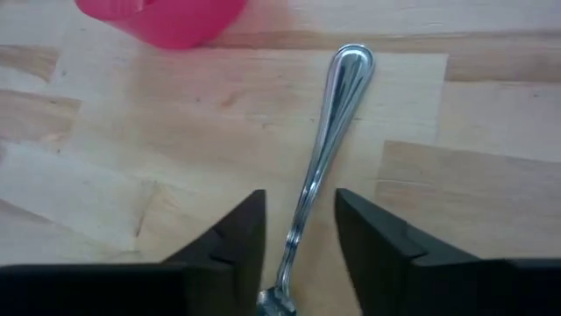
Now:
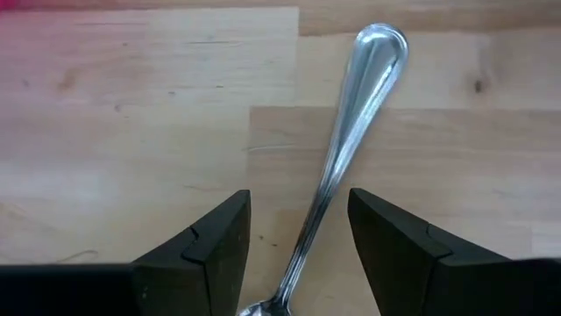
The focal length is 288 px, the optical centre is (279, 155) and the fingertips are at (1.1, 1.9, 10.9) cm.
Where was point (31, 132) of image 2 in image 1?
[194, 138]
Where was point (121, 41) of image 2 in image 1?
[278, 73]
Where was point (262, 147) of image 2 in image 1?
[393, 180]
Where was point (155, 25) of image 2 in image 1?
[309, 62]
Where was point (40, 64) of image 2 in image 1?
[212, 87]
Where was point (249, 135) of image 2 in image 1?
[380, 167]
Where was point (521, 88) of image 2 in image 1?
out of view
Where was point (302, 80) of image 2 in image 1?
[445, 122]
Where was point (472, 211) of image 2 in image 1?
out of view
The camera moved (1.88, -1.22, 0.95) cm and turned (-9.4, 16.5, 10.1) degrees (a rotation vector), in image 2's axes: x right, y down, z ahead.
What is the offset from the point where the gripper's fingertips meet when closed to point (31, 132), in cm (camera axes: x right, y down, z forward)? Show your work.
Same point in image 1: (194, 138)
Lens distortion: small
Corrected for the turn = (194, 138) rotated by (9.4, -16.5, -10.1) degrees = (83, 110)
Parallax in x = 83 - 31 = 52 px
Pixels from centre = 83 - 279 = -196 px
Depth = (focal length * move right - pixels from centre * move ahead) / parallax = (288 * 1.88 - (-196) * 0.95) / 52 = (541.44 - (-186.2)) / 52 = 727.64 / 52 = 14.0 cm
Right of the camera = (x - centre x) * depth / focal length = (31 - 279) * 14.0 / 288 = -12.1 cm
Down from the camera = (y - centre y) * depth / focal length = (132 - 155) * 14.0 / 288 = -1.1 cm
Offset = (right, down, depth) - fingertips = (-12.1, -1.1, 14.0) - (1.1, 1.9, 10.9) = (-13.2, -3.0, 3.1) cm
Between the fingers? no
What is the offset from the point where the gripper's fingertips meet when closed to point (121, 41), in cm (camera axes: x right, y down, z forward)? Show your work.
Same point in image 1: (278, 73)
Lens distortion: small
Corrected for the turn = (278, 73) rotated by (9.4, -16.5, -10.1) degrees = (169, 22)
Parallax in x = 169 - 121 = 48 px
Pixels from centre = 169 - 279 = -110 px
Depth = (focal length * move right - pixels from centre * move ahead) / parallax = (288 * 1.88 - (-110) * 0.95) / 48 = (541.44 - (-104.5)) / 48 = 645.94 / 48 = 13.5 cm
Right of the camera = (x - centre x) * depth / focal length = (121 - 279) * 13.5 / 288 = -7.4 cm
Down from the camera = (y - centre y) * depth / focal length = (41 - 155) * 13.5 / 288 = -5.3 cm
Offset = (right, down, depth) - fingertips = (-7.4, -5.3, 13.5) - (1.1, 1.9, 10.9) = (-8.5, -7.2, 2.6) cm
Between the fingers? no
